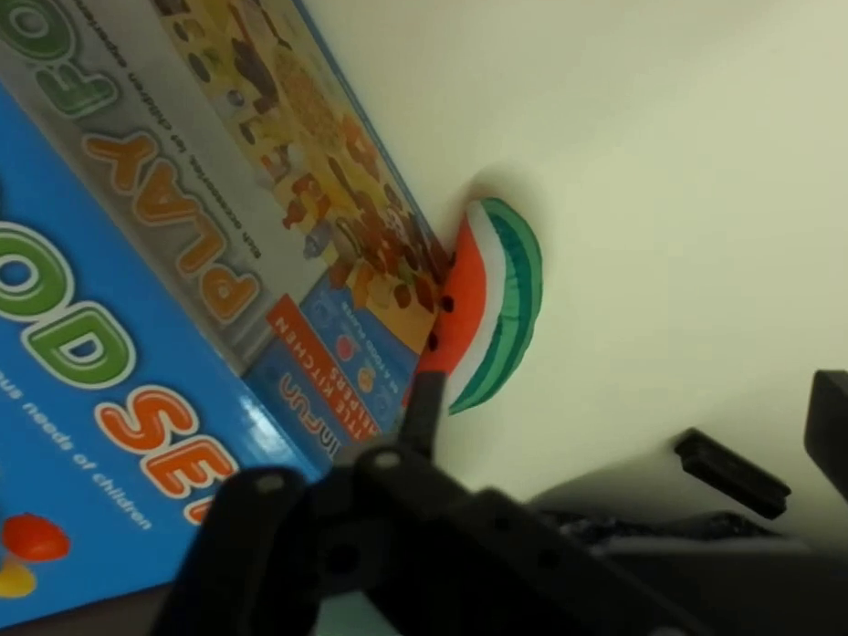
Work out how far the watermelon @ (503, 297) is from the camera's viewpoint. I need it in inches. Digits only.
12.3
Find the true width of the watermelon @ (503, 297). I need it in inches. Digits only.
1.8
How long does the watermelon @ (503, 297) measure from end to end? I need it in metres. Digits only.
0.107
